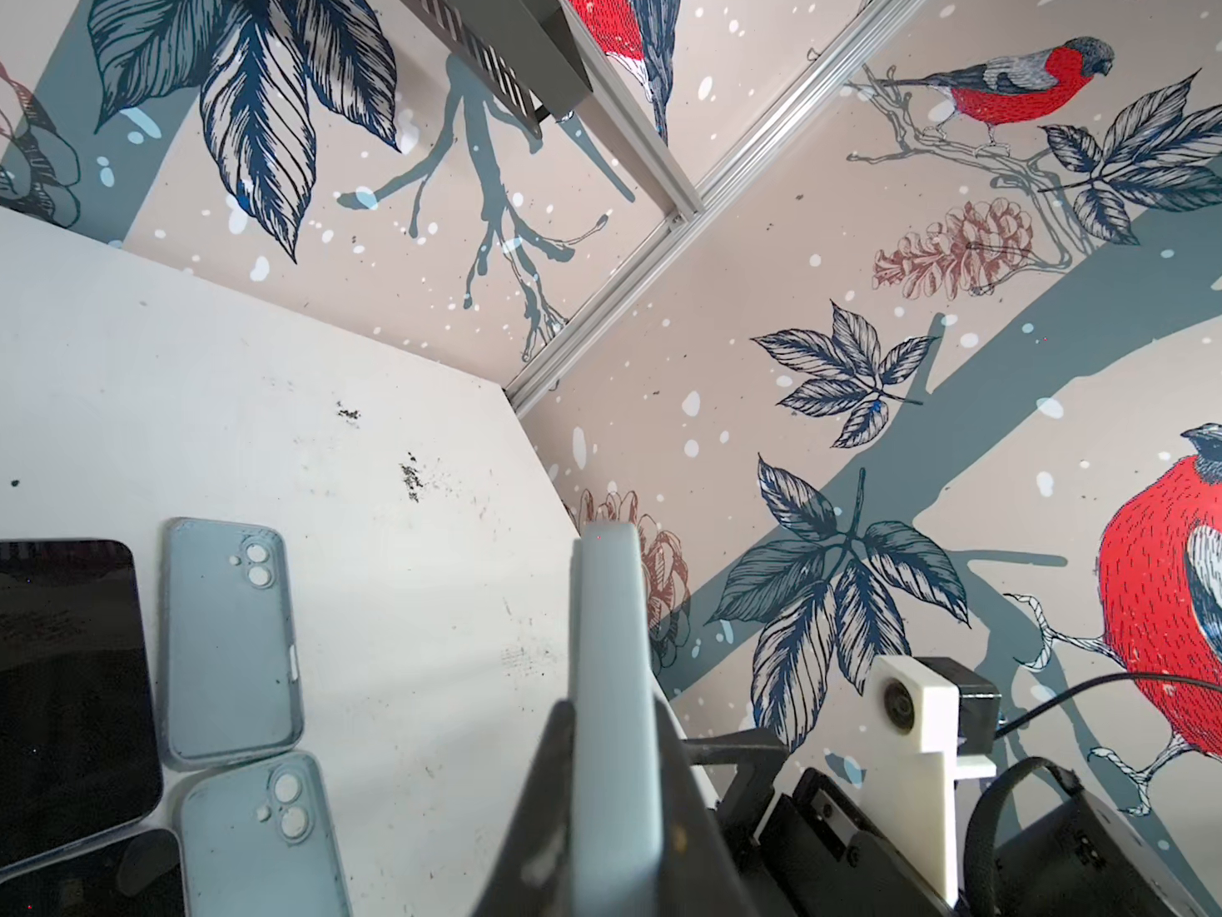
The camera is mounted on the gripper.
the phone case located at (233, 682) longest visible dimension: 15.0 centimeters
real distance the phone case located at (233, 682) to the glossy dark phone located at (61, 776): 8.7 centimeters
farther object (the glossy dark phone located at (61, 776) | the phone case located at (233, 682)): the phone case
